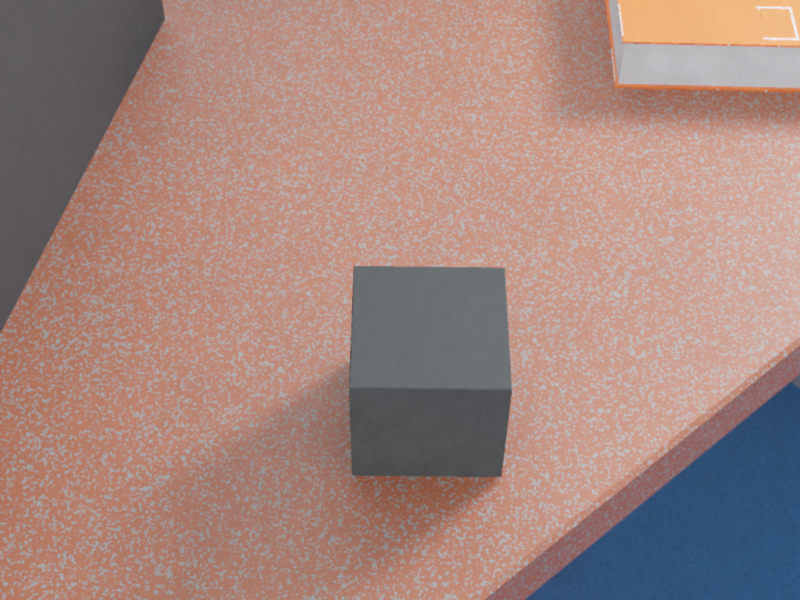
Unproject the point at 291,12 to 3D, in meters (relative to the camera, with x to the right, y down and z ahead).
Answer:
(-0.050, -0.132, 0.622)

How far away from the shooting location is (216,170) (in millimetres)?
556

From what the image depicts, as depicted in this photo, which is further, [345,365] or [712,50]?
[712,50]

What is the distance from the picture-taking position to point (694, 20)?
579mm

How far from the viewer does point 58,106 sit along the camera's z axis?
0.517 m

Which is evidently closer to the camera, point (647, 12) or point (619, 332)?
point (619, 332)

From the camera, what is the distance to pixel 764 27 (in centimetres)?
57.7

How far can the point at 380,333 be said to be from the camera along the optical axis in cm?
43.7

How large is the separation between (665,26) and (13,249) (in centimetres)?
28.4

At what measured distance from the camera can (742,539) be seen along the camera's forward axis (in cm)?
145.7

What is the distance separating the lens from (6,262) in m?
0.495

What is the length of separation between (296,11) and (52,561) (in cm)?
29.1

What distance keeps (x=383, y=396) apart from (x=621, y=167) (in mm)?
185

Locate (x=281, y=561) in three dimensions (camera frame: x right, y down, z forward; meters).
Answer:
(-0.039, 0.085, 0.441)

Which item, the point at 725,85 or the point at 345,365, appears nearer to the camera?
the point at 345,365

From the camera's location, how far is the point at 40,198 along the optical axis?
1.690 ft

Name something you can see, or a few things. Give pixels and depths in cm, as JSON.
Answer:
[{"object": "block", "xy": [429, 371], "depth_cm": 42.7}]

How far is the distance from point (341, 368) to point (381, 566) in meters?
0.082
